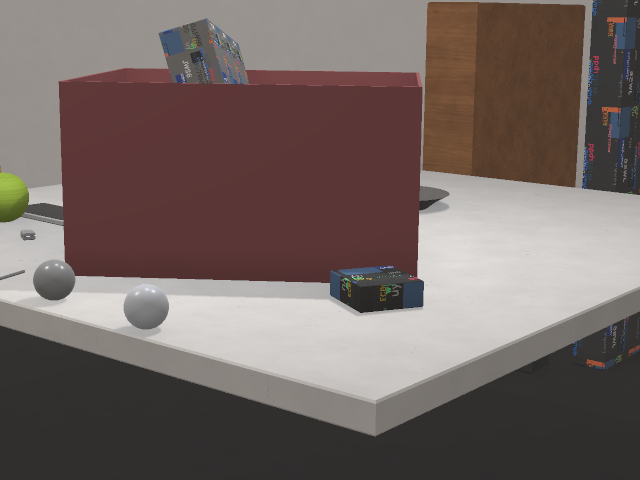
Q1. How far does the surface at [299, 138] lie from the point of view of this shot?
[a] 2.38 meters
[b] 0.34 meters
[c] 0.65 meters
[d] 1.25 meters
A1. [d]

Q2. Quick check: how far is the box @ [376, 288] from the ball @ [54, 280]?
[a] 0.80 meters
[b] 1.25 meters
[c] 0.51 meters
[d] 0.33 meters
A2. [d]

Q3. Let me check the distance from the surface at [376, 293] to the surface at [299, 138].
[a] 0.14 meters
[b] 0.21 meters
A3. [b]

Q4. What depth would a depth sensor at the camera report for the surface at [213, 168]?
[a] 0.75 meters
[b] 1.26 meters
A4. [b]

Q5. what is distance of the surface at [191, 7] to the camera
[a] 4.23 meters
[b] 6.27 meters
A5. [a]

